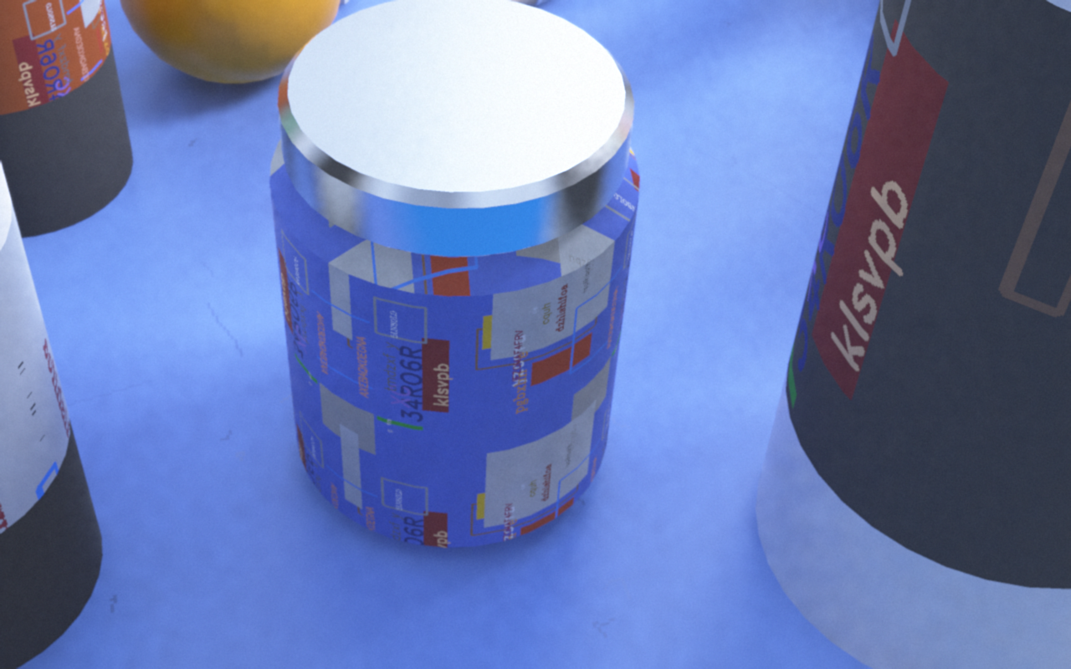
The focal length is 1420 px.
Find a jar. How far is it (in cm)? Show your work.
Pixel: (453, 263)
Endpoints: (279, 273), (628, 273)
Size in pixels = 628 − 279 = 349 px
Actual size ≈ 6.8 cm
Depth = focal length × actual size / size in pixels = 1420 × 6.8 / 349 = 27.7 cm
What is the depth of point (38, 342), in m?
0.258
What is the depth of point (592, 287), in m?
0.269
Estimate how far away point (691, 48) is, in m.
0.458
